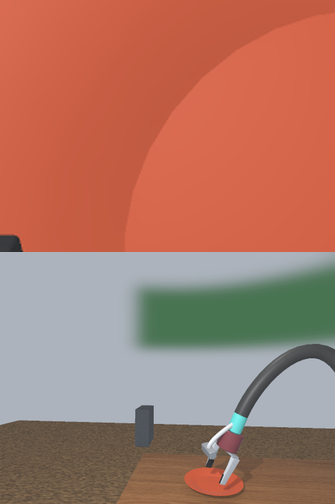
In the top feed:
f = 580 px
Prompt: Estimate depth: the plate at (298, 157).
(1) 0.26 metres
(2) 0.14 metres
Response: 2

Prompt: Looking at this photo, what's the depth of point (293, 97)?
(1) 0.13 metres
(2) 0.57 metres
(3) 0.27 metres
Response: 1

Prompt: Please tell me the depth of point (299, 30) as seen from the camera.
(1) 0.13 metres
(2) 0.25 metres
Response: 1

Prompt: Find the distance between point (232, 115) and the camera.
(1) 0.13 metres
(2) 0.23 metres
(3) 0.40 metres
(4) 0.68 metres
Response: 1

